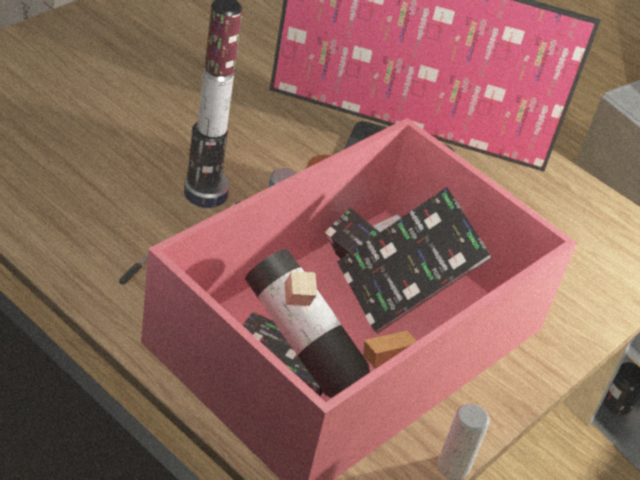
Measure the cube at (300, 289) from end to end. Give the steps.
Actual size ~ 5.3 cm
Edge pixels: (300, 272), (300, 305)
Size in the image = 305 - 272 = 33 px
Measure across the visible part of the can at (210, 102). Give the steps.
Actual size ~ 5.1 cm
Edge pixels: (200, 101), (229, 105)
Size in the image = sqrt((229 - 200)**2 + (105 - 101)**2) = 29 px
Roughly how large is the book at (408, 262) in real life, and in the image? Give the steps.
Actual size ~ 23.5 cm
Edge pixels: (356, 297), (469, 222)
Size in the image = sqrt((469 - 356)**2 + (297 - 222)**2) = 136 px
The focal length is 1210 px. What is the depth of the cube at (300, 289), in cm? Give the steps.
Depth = focal length * actual size / size in the image = 1210 * 5.3 / 33 = 194.3 cm
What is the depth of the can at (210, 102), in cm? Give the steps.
Depth = focal length * actual size / size in the image = 1210 * 5.1 / 29 = 212.8 cm
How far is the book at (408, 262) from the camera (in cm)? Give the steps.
Depth = focal length * actual size / size in the image = 1210 * 23.5 / 136 = 209.1 cm
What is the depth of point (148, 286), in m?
1.926
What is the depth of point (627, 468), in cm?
304.4
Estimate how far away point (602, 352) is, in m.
2.176
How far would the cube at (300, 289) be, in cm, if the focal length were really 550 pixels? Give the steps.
Depth = focal length * actual size / size in the image = 550 * 5.3 / 33 = 88.3 cm
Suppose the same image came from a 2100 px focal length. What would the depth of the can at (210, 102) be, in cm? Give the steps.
Depth = focal length * actual size / size in the image = 2100 * 5.1 / 29 = 369.3 cm
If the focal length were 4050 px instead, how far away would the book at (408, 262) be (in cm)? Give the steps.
Depth = focal length * actual size / size in the image = 4050 * 23.5 / 136 = 699.8 cm
